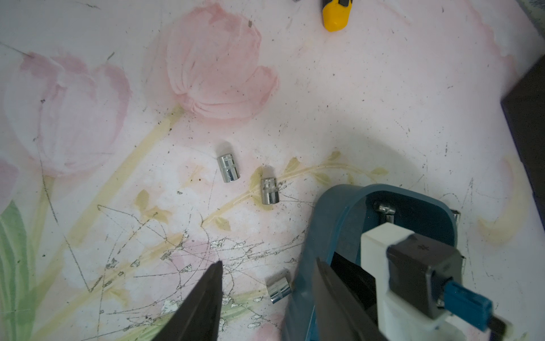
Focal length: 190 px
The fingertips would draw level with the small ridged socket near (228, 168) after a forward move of 10.7 cm.
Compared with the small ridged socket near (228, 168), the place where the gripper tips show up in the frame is lower.
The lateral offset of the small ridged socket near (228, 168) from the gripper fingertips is 4.0 cm left.
